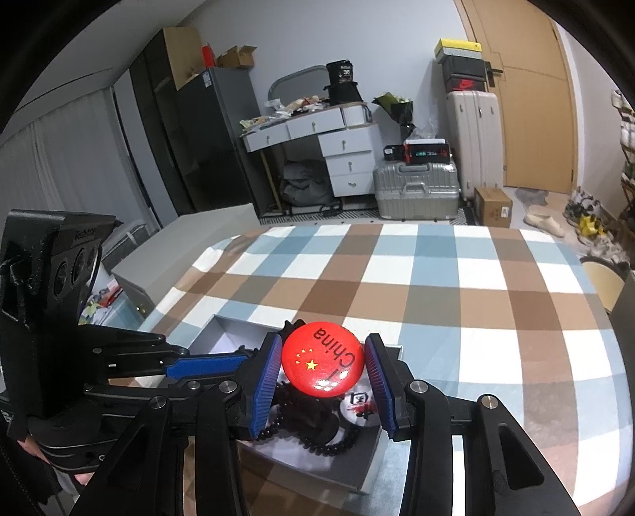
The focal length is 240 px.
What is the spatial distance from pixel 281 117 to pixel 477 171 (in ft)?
4.321

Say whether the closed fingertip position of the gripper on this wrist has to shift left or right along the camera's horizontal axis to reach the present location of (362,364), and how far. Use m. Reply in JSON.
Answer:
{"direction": "right", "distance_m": 0.018}

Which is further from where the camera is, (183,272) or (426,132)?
(426,132)

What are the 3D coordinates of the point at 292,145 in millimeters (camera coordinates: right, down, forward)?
(-282, -1149, 1933)

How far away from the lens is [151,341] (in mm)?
134

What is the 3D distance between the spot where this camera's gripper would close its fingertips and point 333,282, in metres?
0.203

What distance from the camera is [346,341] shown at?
0.402 ft

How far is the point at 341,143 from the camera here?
1403 mm

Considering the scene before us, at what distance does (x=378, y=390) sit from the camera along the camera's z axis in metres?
0.087

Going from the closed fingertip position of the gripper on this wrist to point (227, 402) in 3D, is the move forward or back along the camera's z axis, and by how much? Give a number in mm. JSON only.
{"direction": "back", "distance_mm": 61}

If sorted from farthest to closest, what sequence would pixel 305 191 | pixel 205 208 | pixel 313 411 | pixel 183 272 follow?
pixel 205 208
pixel 305 191
pixel 183 272
pixel 313 411

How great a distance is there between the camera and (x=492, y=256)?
0.946ft

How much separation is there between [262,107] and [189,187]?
111.4 cm

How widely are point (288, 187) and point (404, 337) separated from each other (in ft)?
6.069

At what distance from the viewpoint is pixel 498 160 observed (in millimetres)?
1040

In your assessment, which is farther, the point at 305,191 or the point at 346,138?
the point at 305,191

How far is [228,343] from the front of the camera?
241 millimetres

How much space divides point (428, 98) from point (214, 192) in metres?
2.001

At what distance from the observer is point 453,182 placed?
107.8 cm

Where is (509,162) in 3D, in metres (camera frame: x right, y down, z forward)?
(1.461, -0.890, 1.365)

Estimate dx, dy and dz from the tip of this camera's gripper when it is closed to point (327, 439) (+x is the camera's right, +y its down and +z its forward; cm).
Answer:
(0.1, 8.4, 2.1)

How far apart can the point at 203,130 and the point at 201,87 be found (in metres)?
0.403

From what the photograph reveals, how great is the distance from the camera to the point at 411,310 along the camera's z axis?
25.6cm

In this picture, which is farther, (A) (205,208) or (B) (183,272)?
(A) (205,208)

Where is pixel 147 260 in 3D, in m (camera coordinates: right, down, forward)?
(-0.449, -0.040, 0.503)

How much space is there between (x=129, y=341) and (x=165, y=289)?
345mm

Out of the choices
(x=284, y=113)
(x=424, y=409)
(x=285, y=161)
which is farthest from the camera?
(x=285, y=161)
